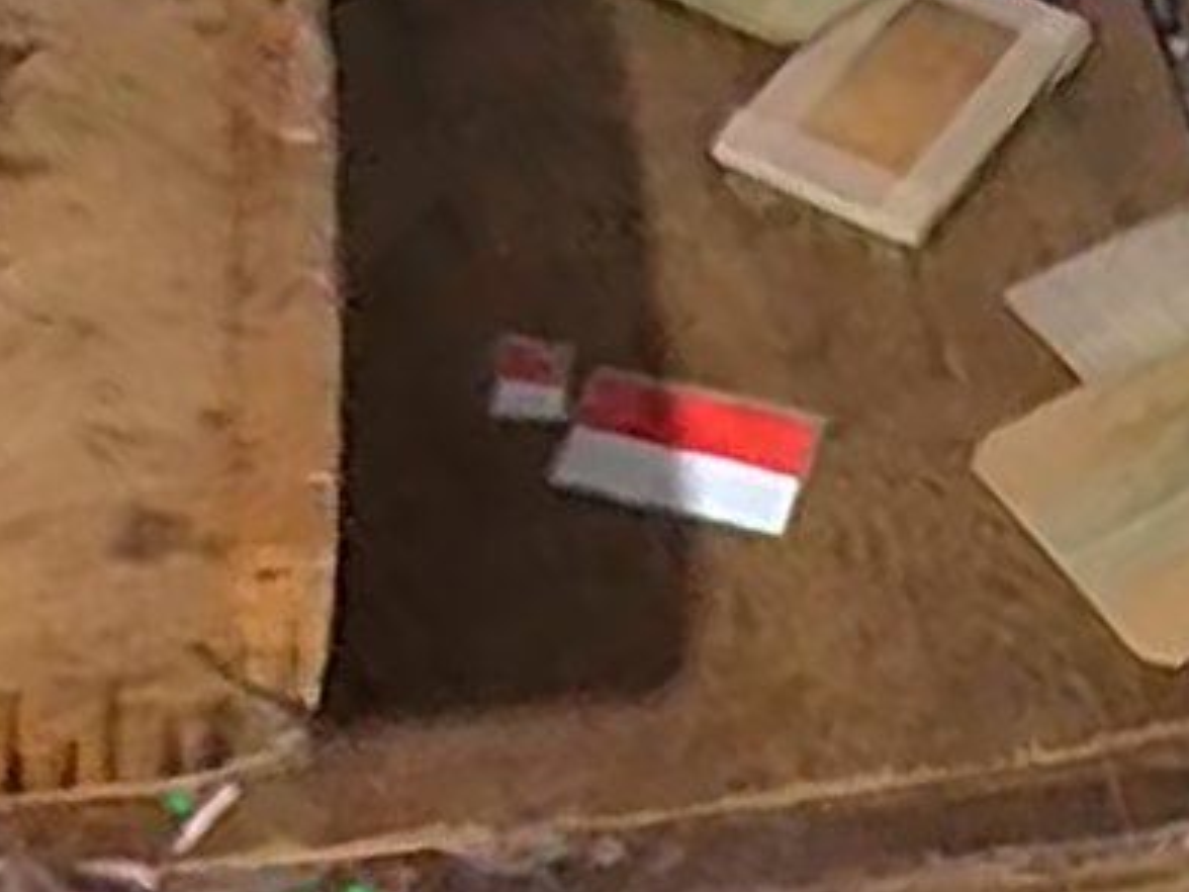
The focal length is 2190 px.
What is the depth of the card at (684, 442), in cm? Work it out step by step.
Edges: (567, 425), (807, 481)
Actual size ~ 8.5 cm
Apparent size = sqrt((807 - 567)**2 + (481 - 425)**2) = 246 px
Distance = focal length * actual size / apparent size = 2190 * 8.5 / 246 = 75.7 cm
